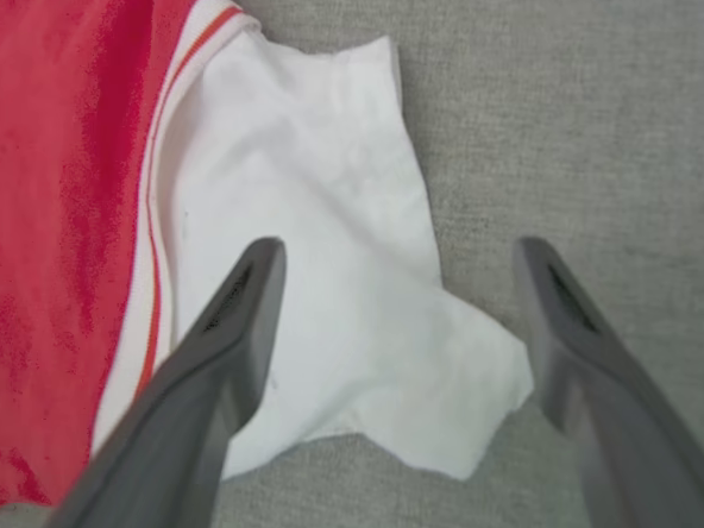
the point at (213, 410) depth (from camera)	7.6cm
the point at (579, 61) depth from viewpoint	15.2cm
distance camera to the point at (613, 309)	14.6cm
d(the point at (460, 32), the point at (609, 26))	4.1cm
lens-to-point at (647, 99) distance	14.6cm
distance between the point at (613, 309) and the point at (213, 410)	10.9cm
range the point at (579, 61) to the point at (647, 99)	2.1cm
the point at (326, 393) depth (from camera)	16.0cm
